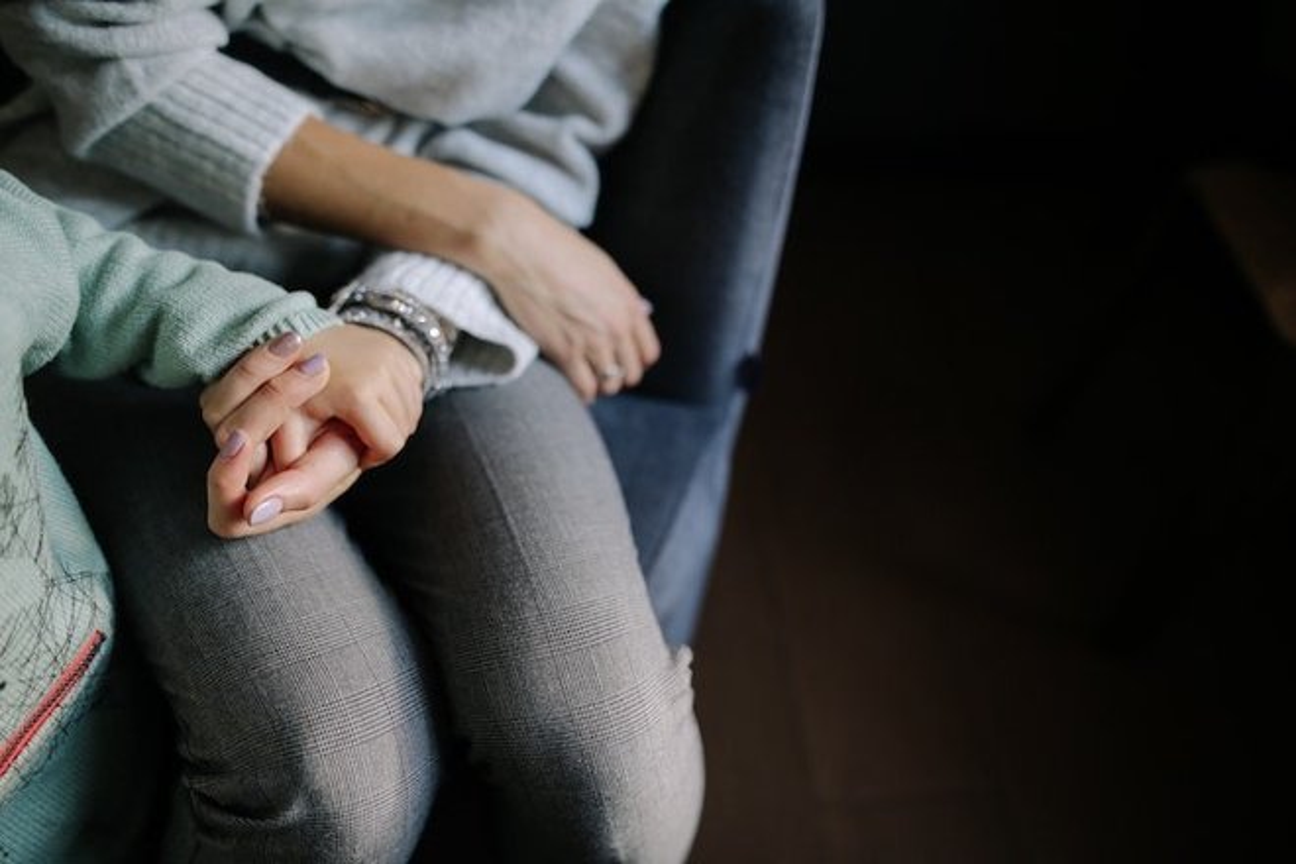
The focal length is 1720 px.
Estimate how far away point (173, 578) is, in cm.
82.3
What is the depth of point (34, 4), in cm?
84.4
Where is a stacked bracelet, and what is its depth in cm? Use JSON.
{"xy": [401, 326], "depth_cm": 87.4}
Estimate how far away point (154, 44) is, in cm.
85.3
